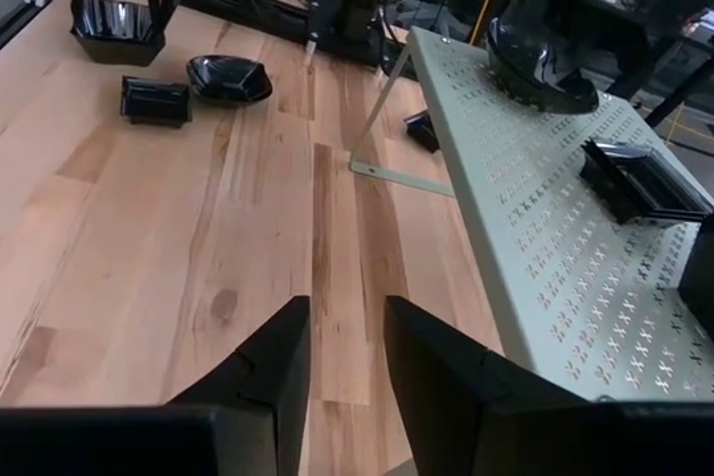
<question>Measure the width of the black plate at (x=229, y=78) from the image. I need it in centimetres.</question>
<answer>~8.7 centimetres</answer>
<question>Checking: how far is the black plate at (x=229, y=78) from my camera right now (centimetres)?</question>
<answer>~44.7 centimetres</answer>
